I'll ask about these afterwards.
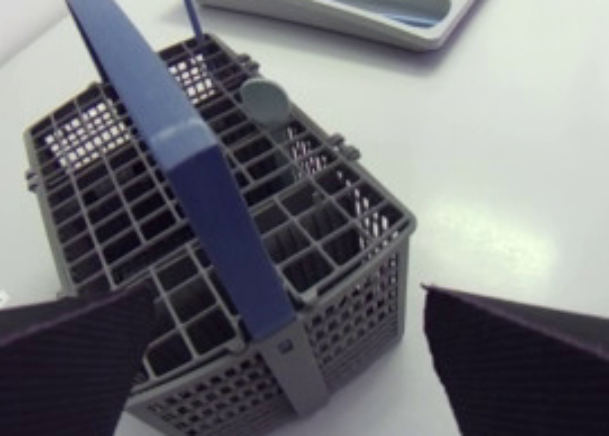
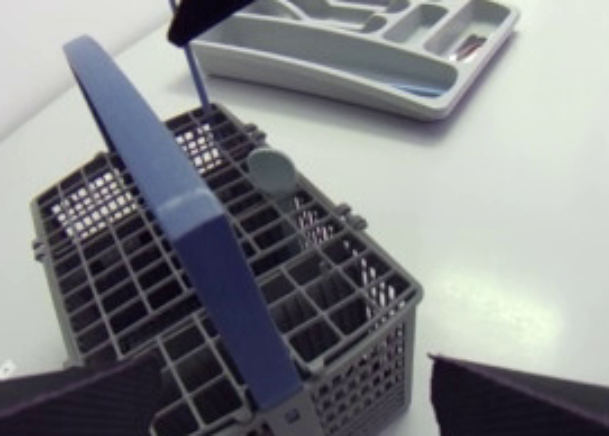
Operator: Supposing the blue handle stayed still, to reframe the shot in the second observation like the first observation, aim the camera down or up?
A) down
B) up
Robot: A
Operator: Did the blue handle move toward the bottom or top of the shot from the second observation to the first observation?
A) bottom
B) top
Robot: B
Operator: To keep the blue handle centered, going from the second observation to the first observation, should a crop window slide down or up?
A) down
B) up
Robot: B
